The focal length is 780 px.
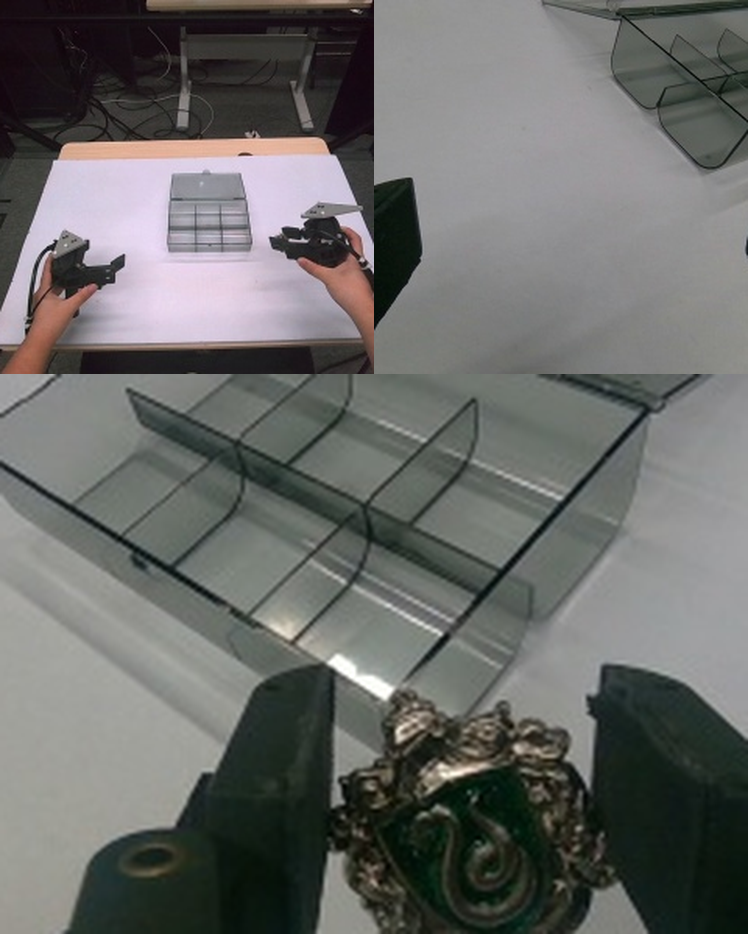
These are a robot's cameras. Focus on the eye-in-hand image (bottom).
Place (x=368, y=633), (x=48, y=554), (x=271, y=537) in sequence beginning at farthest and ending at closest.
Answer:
(x=48, y=554) > (x=271, y=537) > (x=368, y=633)

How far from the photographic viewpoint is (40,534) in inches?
11.70

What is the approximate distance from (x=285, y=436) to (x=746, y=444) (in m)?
0.161

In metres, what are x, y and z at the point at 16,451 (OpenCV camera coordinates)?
(-0.122, -0.069, 0.271)

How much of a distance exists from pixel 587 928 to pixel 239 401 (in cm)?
24.2

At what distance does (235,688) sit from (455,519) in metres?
0.093

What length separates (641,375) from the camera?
29.5cm

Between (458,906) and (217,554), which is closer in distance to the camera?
(458,906)

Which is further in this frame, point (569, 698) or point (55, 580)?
point (55, 580)

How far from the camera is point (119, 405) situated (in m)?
0.296

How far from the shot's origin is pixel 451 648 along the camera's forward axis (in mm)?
191

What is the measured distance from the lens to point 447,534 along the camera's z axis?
0.860 ft

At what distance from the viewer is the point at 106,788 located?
0.228 meters

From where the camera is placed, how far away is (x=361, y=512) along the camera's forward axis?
24.5cm

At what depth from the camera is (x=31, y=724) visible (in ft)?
0.806

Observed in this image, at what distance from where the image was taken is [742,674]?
0.218m

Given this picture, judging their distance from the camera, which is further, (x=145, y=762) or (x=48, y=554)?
(x=48, y=554)

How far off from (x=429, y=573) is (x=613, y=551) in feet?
0.197

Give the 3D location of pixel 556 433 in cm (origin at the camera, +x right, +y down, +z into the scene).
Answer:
(5.8, -7.0, 25.0)

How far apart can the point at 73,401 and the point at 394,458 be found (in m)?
0.115

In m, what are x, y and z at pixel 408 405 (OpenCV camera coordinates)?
(0.013, -0.096, 0.305)

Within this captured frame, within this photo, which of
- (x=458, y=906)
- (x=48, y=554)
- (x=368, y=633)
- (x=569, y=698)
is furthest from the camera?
(x=48, y=554)
